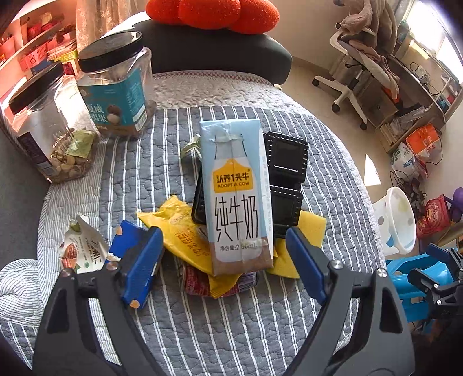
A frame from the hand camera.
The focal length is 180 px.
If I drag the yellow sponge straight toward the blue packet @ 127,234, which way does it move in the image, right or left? Left.
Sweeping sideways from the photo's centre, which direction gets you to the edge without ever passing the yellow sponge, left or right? Left.
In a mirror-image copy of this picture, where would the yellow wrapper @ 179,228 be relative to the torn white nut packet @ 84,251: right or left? Left.
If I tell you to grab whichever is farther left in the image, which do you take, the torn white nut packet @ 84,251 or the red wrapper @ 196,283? The torn white nut packet.
